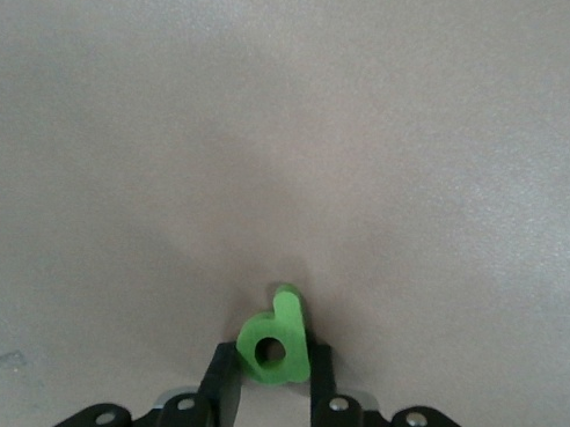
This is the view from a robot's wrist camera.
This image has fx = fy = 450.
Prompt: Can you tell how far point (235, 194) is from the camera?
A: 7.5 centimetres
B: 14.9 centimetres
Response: B

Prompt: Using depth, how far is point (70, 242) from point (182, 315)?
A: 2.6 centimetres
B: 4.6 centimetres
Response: B

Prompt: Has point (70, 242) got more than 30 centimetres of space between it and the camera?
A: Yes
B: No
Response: B

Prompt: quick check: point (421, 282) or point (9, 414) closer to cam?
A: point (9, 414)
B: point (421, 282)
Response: B

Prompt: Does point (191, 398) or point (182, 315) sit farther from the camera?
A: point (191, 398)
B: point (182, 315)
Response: B

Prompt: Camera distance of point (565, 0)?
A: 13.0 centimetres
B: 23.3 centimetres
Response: A

